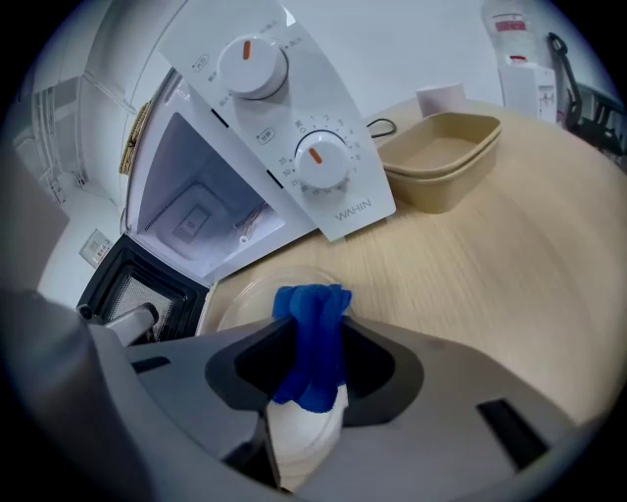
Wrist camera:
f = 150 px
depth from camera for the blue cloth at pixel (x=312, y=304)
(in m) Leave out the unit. 0.091
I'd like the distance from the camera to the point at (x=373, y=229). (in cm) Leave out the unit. 16.4
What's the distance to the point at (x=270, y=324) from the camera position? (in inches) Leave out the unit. 3.3
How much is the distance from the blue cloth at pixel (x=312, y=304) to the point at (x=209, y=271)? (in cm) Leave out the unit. 30.7
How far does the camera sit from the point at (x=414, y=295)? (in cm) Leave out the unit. 10.2
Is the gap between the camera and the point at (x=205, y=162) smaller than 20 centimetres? nope
